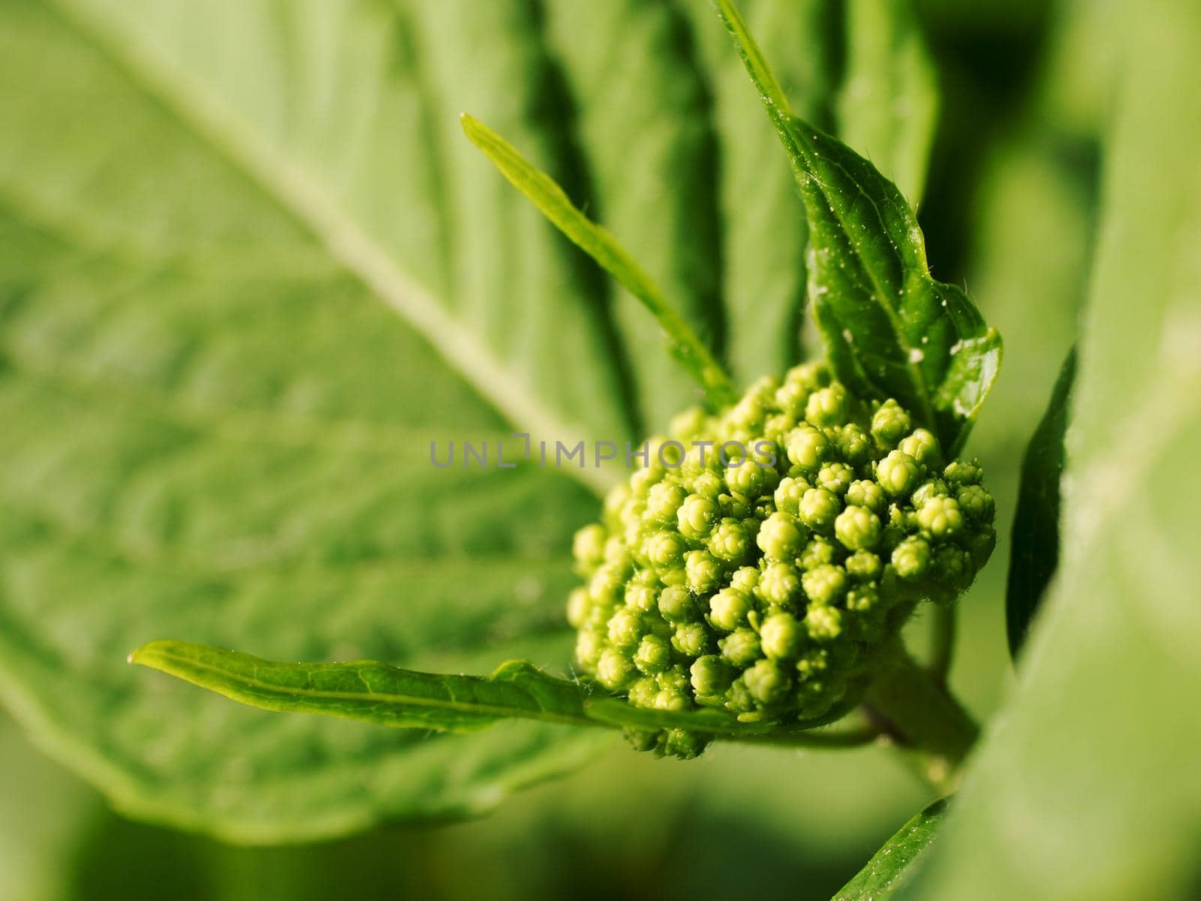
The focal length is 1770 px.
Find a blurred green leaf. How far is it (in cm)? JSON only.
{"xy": [1039, 512], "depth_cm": 9.6}
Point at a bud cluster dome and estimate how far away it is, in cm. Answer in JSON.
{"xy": [770, 555], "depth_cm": 9.9}
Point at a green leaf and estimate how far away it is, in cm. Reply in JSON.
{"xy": [375, 688], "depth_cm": 9.2}
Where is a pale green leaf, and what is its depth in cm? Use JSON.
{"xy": [604, 257], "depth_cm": 10.0}
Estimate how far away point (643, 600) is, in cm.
10.3
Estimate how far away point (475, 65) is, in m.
0.138
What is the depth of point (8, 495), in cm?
14.3
